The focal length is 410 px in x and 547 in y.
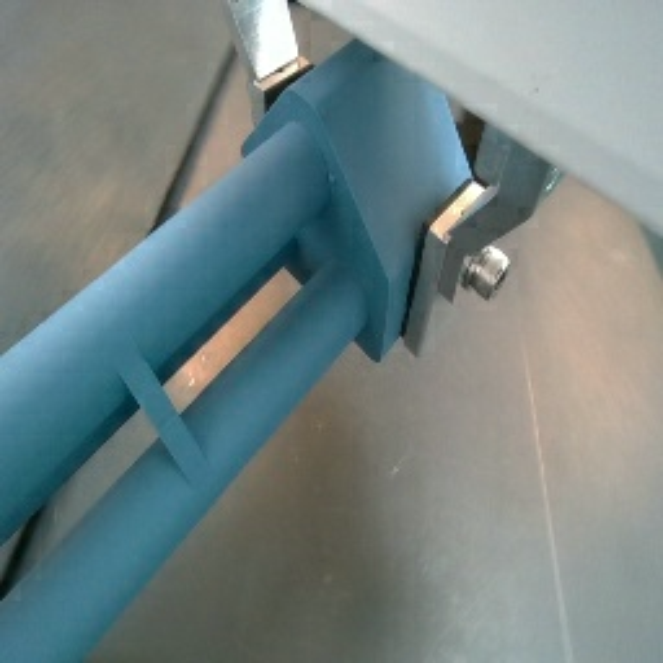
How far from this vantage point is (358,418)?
0.225m

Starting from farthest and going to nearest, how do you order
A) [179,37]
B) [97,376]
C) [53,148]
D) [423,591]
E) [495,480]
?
[179,37]
[53,148]
[495,480]
[423,591]
[97,376]

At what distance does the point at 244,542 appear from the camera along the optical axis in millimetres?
195

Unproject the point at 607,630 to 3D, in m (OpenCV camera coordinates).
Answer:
(0.125, 0.098, 0.177)

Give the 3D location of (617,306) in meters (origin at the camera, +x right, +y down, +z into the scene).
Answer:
(0.190, -0.013, 0.260)

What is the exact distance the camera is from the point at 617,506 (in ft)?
0.662

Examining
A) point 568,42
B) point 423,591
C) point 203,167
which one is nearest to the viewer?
point 568,42

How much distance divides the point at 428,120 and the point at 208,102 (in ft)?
0.970

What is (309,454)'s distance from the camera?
0.215 m

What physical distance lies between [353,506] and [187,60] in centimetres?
31.6

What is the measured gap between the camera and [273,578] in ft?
0.614

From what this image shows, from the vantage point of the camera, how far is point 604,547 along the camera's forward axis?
19.3 centimetres

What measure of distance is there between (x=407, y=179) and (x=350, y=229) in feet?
0.066

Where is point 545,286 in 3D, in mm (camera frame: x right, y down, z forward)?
(148, -24, 268)

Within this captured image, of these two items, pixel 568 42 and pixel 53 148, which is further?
pixel 53 148

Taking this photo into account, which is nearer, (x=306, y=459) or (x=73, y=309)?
(x=73, y=309)

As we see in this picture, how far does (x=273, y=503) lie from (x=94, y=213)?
0.177m

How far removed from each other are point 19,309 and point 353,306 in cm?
19.0

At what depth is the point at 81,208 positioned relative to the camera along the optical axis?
24.8cm

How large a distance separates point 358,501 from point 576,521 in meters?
0.108

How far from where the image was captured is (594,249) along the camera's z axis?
28.4cm

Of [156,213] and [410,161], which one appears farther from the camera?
[156,213]

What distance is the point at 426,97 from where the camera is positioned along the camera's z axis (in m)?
0.120
